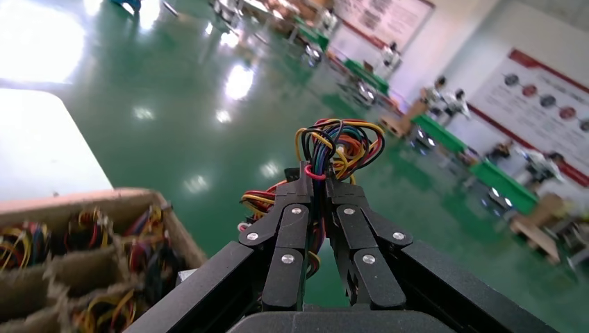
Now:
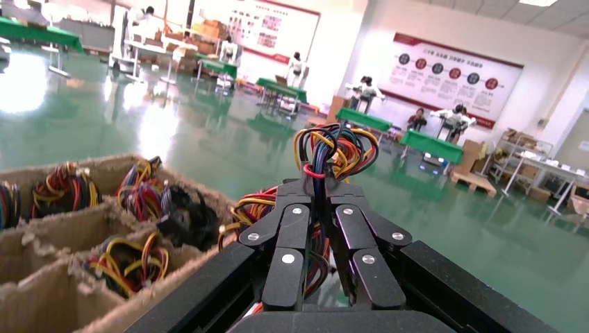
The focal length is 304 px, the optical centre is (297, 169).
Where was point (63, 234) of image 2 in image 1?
[73, 272]
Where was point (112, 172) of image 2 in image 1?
[133, 207]
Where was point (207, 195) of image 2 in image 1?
[192, 254]
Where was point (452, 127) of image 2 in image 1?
[536, 173]
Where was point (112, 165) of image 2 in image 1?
[136, 201]
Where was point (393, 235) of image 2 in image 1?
on the gripper
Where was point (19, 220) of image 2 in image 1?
[47, 256]
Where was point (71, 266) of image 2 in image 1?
[61, 314]
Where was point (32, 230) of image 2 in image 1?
[52, 267]
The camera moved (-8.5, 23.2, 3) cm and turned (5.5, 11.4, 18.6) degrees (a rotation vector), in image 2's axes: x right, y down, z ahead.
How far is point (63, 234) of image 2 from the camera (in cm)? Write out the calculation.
Match in image 1: (73, 272)
Lens distortion: small
Corrected for the turn = (73, 272) rotated by (-5.5, -11.4, -18.6) degrees = (11, 424)
Disparity in y = 424 - 234 = 190 px
Pixels from centre = 424 - 169 = 255 px
Depth = (focal length · move down - pixels from centre · move ahead) / disparity = (304 · 23.2 - 255 · 3) / 190 = (7052.8 - 765) / 190 = 6287.8 / 190 = 33.1 cm
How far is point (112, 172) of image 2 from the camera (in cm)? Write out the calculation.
Match in image 1: (133, 207)
Lens distortion: small
Corrected for the turn = (133, 207) rotated by (-5.5, -11.4, -18.6) degrees = (70, 314)
Disparity in y = 314 - 172 = 142 px
Pixels from centre = 314 - 169 = 145 px
Depth = (focal length · move down - pixels from centre · move ahead) / disparity = (304 · 23.2 - 145 · 3) / 142 = (7052.8 - 435) / 142 = 6617.8 / 142 = 46.6 cm
